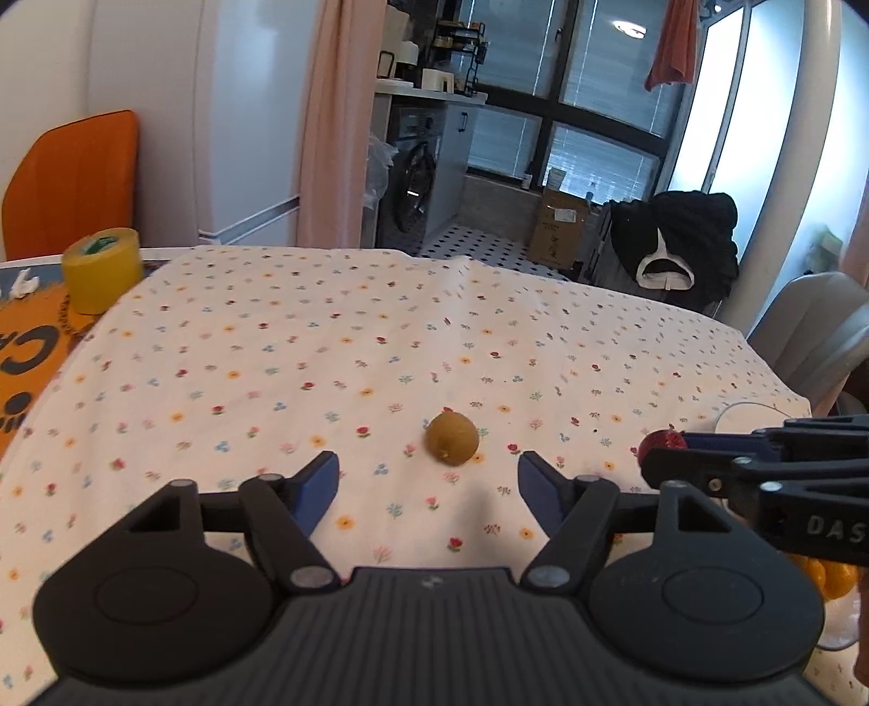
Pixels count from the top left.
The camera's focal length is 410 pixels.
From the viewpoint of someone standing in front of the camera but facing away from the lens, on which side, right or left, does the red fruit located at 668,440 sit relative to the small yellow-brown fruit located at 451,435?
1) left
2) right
2)

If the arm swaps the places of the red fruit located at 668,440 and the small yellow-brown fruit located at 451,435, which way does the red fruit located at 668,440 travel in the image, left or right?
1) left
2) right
1)

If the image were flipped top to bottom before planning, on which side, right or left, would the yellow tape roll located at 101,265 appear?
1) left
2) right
1)

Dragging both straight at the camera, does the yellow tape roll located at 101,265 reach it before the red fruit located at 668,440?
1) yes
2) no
2)

